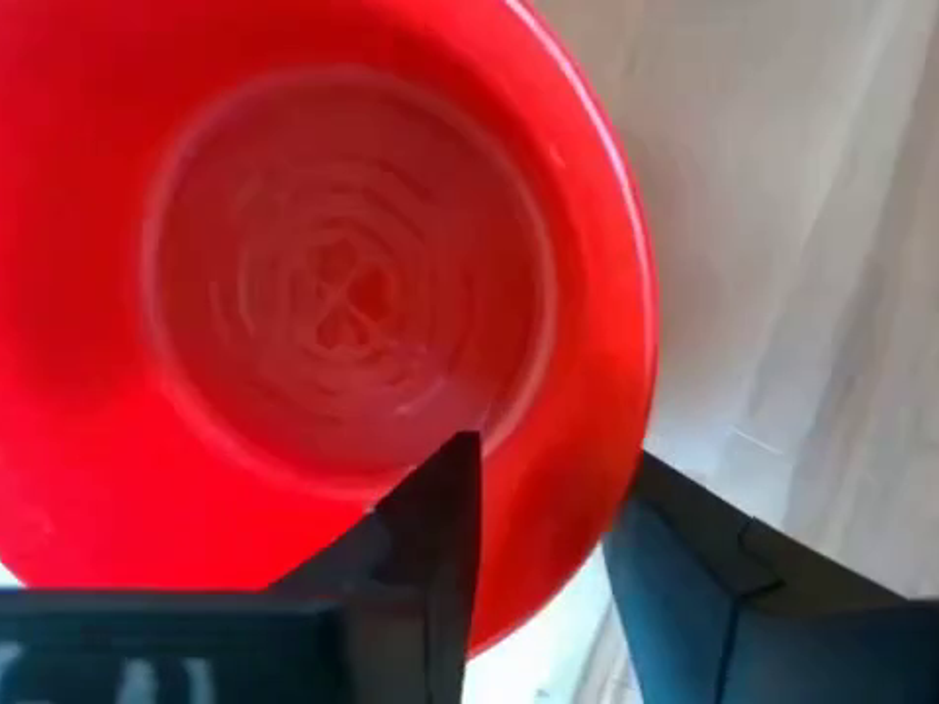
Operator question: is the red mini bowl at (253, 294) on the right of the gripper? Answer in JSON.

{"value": false}

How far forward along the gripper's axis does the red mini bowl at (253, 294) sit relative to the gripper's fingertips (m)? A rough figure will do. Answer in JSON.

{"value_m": 0.03}

